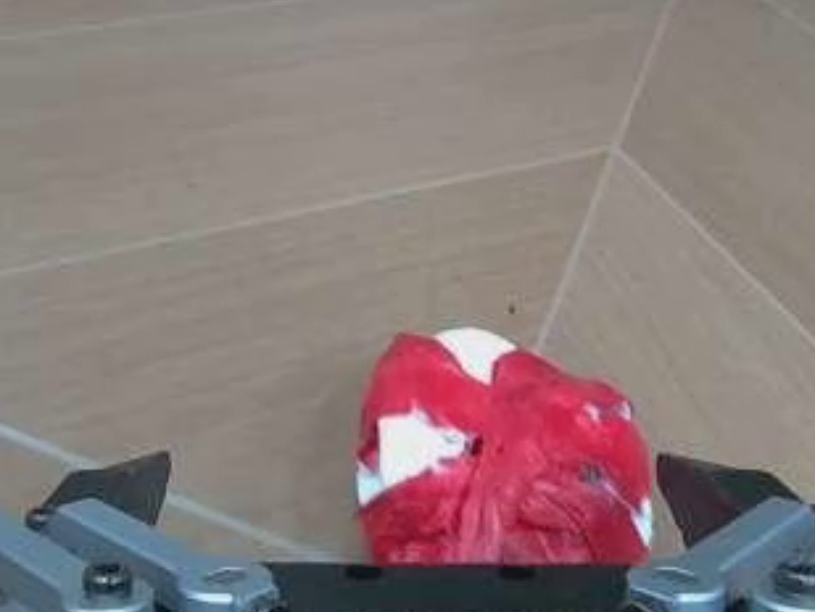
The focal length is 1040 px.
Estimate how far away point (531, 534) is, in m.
0.21
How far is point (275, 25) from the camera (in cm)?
43.6
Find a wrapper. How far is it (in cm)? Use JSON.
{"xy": [497, 452], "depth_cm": 22.2}
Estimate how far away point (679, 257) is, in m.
0.34
